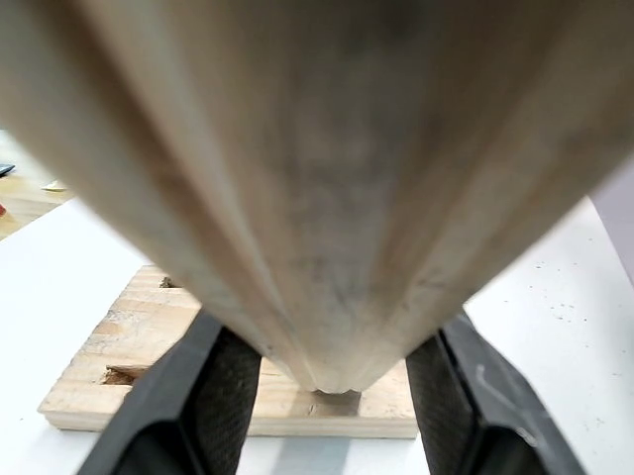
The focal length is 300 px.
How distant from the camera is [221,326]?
6.6cm

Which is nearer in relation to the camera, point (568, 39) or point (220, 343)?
point (568, 39)

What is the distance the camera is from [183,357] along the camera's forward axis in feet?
0.201

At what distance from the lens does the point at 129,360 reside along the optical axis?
5.68 inches

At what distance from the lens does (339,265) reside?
4.7 cm

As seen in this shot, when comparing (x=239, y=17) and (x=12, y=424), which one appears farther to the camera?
(x=12, y=424)

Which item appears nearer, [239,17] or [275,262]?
[239,17]

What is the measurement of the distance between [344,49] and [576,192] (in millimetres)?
33

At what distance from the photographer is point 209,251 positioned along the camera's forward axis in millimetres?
46

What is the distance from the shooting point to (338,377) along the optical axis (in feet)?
0.290

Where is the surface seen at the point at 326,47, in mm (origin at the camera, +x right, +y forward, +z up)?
(0, 28, 20)

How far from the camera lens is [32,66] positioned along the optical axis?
0.029 metres

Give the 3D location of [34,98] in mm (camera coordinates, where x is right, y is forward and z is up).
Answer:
(-30, 30, 17)

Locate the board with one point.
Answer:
(130, 365)

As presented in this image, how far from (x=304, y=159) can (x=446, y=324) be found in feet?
0.161

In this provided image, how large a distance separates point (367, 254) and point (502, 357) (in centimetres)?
4.1

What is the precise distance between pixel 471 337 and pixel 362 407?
0.238ft

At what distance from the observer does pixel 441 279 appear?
0.050 metres
